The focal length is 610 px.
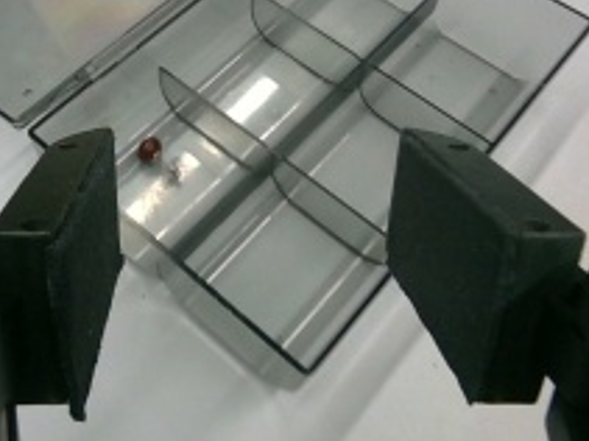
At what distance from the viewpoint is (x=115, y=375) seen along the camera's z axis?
0.692ft

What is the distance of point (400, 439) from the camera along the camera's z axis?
21.5 centimetres

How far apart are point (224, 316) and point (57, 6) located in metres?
0.17

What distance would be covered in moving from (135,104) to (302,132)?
0.07 m

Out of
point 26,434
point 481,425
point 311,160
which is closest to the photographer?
point 26,434

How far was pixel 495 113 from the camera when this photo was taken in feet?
0.92

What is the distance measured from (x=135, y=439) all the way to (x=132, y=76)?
0.439 ft

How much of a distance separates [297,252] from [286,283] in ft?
0.04

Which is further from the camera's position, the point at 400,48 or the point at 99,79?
the point at 400,48

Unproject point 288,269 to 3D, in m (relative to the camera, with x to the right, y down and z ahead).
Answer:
(-0.003, 0.019, 0.236)

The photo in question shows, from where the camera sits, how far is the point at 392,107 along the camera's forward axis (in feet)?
0.86

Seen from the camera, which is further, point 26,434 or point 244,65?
point 244,65

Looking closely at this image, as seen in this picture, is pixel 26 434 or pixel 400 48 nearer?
pixel 26 434

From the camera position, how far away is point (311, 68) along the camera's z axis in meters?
0.28

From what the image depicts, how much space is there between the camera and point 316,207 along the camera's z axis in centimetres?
23.7

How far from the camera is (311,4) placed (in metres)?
0.30

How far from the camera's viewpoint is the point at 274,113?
26.5 centimetres

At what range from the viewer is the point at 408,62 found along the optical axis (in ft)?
0.94

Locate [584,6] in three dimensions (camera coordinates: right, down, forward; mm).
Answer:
(143, -107, 320)

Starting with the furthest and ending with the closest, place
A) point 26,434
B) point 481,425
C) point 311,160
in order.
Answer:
1. point 311,160
2. point 481,425
3. point 26,434

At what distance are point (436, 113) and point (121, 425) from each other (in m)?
0.17

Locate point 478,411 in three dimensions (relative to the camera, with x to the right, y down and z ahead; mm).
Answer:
(63, 67, 223)

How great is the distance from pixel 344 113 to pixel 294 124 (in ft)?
0.08
